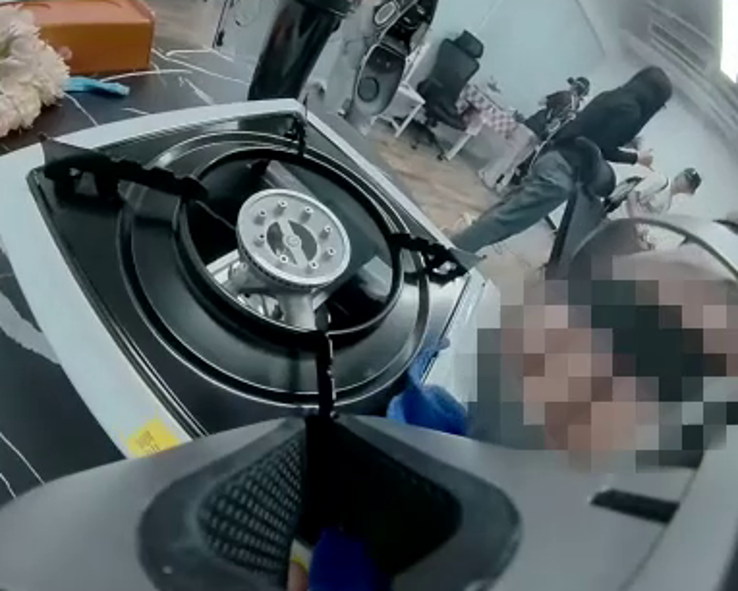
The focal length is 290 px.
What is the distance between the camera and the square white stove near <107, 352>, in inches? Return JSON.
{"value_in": 3.0}
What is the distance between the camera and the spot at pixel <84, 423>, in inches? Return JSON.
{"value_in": 4.3}
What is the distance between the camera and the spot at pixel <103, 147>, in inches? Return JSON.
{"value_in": 4.1}
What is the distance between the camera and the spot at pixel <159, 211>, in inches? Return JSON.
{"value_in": 4.3}
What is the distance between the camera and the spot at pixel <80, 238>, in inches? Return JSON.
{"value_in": 3.3}
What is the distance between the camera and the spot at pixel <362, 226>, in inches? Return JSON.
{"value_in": 7.6}
